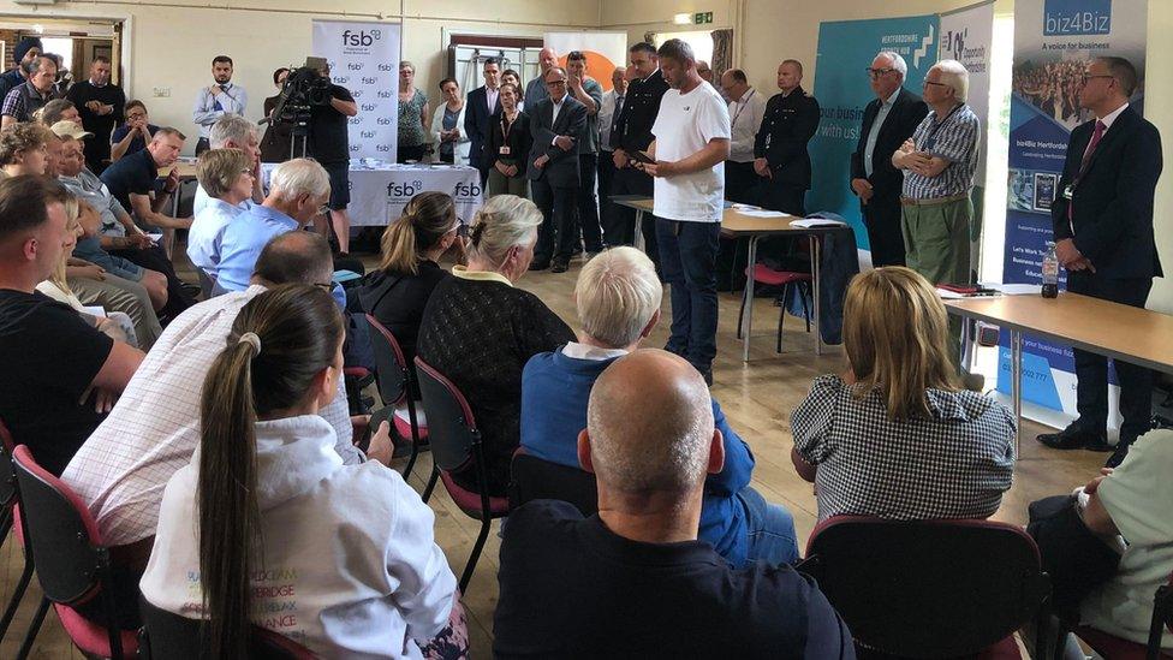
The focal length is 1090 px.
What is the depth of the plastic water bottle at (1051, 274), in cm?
439.8
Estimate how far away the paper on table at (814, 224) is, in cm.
602.0
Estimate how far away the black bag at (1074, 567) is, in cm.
219.1
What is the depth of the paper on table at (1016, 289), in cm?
459.0
